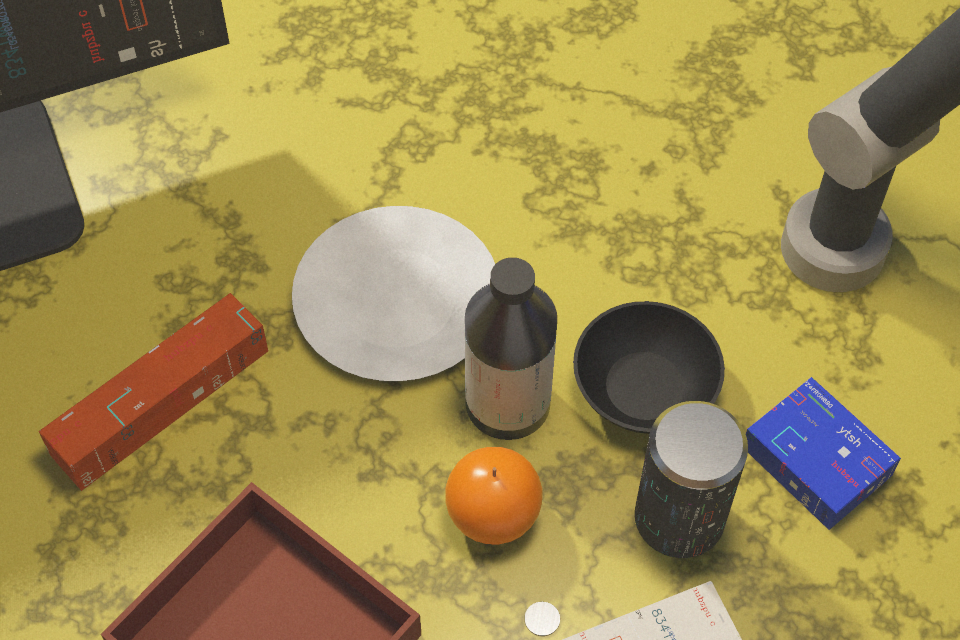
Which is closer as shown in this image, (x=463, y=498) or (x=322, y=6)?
(x=463, y=498)

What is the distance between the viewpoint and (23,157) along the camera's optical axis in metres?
1.329

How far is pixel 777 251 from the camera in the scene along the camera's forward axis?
1294mm

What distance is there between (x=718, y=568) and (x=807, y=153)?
389mm

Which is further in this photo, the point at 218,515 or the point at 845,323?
the point at 845,323

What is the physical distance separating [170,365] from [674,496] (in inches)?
15.28

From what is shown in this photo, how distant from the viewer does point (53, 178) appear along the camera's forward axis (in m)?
1.318

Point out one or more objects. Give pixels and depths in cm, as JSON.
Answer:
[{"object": "bottle", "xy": [509, 352], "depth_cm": 109.8}, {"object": "bowl", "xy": [646, 363], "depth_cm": 123.4}]

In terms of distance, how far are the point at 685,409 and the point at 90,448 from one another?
0.426 m

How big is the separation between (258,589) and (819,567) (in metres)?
0.401

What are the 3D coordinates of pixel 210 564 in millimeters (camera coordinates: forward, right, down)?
(1146, -193, 175)

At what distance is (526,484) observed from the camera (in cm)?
112.0

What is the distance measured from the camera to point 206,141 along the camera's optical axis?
1.351 meters

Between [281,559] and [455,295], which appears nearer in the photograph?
[281,559]

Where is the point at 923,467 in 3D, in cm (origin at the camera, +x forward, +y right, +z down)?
(119.2, 33.0, 11.0)

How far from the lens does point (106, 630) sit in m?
1.083

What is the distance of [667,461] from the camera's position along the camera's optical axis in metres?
1.058

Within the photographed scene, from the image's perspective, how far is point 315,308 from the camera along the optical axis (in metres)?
1.250
